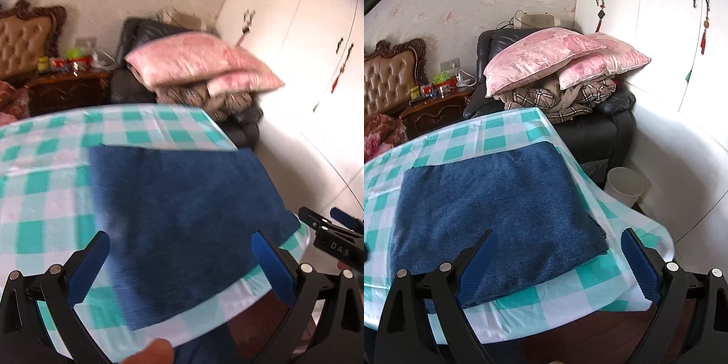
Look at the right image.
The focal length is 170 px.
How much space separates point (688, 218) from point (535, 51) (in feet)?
3.53

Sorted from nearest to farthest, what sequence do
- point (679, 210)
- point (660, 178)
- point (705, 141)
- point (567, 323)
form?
1. point (567, 323)
2. point (705, 141)
3. point (679, 210)
4. point (660, 178)

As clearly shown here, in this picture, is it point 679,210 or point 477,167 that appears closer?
point 477,167

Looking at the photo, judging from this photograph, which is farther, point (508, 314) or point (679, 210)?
point (679, 210)

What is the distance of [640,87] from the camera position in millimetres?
755

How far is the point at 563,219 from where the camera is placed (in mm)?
215

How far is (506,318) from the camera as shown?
0.524ft

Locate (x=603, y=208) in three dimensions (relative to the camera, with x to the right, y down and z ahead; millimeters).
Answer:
(121, 56, 347)

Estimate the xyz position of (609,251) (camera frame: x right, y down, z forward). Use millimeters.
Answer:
(87, 97, 216)

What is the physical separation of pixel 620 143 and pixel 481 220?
87.1 centimetres

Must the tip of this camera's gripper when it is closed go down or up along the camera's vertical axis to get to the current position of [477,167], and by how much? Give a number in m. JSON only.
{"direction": "up", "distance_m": 0.065}

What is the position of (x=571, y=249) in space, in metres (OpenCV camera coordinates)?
(0.028, 0.078, 0.187)

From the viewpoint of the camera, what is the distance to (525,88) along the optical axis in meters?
0.73

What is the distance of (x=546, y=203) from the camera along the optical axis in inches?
9.13

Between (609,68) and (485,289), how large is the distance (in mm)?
917

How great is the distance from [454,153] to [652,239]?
476 millimetres

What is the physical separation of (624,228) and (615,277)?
0.373 feet

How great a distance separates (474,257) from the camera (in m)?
0.08

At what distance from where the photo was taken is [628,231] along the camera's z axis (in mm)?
95

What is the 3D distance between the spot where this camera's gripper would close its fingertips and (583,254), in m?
0.08

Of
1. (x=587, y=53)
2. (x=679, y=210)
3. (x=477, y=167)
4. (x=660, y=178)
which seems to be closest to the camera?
(x=477, y=167)

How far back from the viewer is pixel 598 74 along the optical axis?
2.234ft

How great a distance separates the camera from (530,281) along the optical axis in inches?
6.52

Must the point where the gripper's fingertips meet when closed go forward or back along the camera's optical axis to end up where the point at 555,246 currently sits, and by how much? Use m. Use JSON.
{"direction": "forward", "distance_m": 0.065}

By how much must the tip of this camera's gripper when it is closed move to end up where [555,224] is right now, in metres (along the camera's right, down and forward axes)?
(0.000, 0.014, 0.084)

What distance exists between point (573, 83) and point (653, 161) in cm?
59.8

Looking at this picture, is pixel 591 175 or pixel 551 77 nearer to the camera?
pixel 551 77
